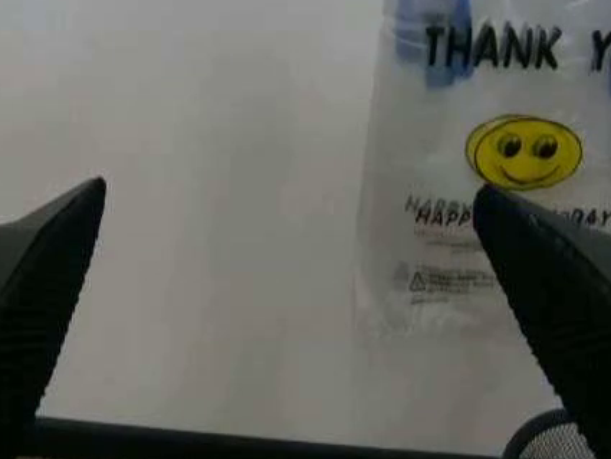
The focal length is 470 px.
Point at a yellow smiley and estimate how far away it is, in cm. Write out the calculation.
Location: (519, 151)
Edge pixels: (466, 152), (582, 152)
Size in the image = 582 - 466 = 116 px
Actual size ~ 11.9 cm
Distance = focal length * actual size / size in the image = 470 * 11.9 / 116 = 48.2 cm
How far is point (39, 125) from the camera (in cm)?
50.2
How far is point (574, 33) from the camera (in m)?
0.448
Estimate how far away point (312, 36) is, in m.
0.464
